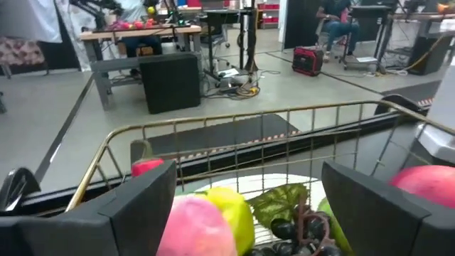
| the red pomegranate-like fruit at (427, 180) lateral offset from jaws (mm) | 122 to the right |
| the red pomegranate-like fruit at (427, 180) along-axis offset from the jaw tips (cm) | 3.6 |
